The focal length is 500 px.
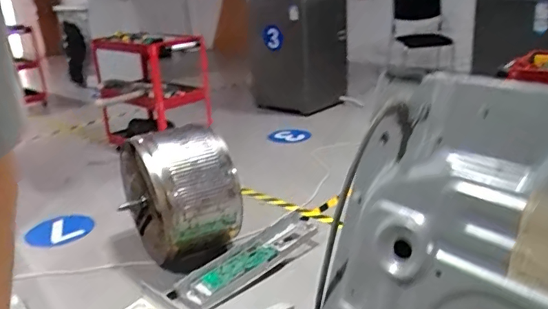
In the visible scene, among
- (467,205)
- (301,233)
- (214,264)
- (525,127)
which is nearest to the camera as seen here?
(467,205)

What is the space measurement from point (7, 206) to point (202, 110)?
232.7 cm

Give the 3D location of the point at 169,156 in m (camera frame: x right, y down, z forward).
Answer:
(-0.364, 0.008, 1.726)

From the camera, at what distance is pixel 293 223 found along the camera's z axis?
1946 millimetres

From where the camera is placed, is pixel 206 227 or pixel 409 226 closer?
pixel 409 226

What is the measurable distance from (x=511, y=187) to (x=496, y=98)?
91 millimetres

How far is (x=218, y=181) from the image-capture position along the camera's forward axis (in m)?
1.74

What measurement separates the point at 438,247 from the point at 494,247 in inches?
1.76

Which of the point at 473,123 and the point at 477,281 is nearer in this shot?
the point at 477,281

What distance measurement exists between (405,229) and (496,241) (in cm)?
8.1

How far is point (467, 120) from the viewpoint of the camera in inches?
20.36

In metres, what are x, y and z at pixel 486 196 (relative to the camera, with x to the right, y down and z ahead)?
(0.175, 0.035, 0.409)

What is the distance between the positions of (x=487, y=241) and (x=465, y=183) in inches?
1.99

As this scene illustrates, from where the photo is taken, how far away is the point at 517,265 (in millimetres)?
372

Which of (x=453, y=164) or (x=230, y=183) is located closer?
(x=453, y=164)

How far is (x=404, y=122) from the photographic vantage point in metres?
0.49

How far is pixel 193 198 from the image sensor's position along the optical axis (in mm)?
1671

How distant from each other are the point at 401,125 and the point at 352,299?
0.581 feet

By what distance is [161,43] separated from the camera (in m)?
2.66

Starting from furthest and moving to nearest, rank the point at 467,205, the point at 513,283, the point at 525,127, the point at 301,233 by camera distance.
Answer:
the point at 301,233 > the point at 525,127 > the point at 467,205 > the point at 513,283

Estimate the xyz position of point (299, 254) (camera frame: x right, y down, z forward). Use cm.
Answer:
(9.5, 37.8, 187.9)

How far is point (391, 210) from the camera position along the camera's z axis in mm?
459

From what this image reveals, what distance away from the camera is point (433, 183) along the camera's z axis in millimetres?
439
